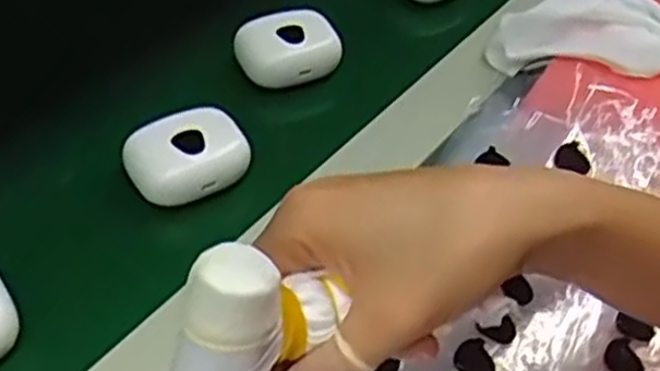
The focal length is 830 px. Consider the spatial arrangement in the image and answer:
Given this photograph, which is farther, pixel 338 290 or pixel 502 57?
pixel 502 57

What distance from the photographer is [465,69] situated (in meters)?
0.499

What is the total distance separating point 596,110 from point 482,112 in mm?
57

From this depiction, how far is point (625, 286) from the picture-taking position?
0.924 feet

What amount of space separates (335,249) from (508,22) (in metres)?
0.282

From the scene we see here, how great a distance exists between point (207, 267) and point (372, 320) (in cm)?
5.5

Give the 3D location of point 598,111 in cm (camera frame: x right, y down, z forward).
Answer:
(13.6, -3.7, 41.2)

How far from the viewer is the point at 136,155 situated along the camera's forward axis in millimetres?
416

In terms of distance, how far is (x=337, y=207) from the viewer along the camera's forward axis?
258 mm

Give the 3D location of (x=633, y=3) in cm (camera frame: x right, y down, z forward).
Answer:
(18.4, -11.0, 49.2)

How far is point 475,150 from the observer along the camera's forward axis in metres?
0.416

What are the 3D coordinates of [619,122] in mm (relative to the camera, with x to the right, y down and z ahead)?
(146, -32, 412)

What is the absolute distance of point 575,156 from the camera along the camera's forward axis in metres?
0.395

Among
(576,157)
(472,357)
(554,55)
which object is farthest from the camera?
(554,55)

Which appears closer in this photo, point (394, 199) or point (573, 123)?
point (394, 199)

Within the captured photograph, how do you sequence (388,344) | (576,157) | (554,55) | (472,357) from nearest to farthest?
(388,344) < (472,357) < (576,157) < (554,55)

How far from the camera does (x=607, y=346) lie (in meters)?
0.350

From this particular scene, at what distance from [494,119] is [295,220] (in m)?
0.191

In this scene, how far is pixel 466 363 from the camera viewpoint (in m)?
0.336

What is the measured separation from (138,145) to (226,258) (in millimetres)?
194

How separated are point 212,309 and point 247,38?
27.2cm

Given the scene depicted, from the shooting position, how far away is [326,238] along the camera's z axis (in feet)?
0.846

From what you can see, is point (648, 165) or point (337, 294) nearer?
point (337, 294)
